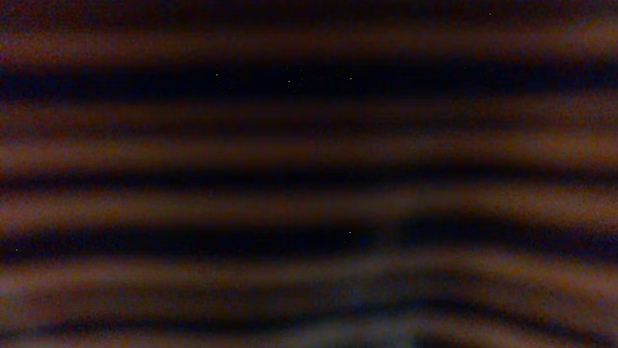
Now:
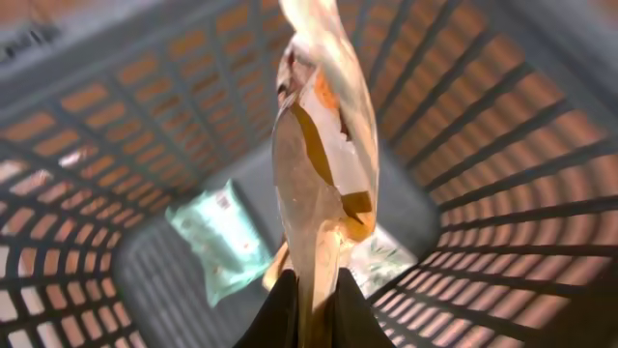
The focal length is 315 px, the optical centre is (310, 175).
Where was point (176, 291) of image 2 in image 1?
out of view
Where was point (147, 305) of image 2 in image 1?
out of view
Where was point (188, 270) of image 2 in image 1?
out of view
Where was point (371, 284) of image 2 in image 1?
out of view
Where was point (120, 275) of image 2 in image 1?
out of view
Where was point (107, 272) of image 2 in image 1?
out of view
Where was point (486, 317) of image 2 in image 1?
out of view
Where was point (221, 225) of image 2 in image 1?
out of view
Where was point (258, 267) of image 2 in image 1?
out of view
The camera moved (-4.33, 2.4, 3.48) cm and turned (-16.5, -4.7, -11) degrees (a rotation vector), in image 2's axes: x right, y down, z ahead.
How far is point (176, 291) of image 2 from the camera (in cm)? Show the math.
Same point in image 1: out of view, so can't triangulate
Estimated depth ≈ 35.6 cm
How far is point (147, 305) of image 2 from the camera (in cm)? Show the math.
Same point in image 1: out of view, so can't triangulate
Estimated depth ≈ 34.9 cm
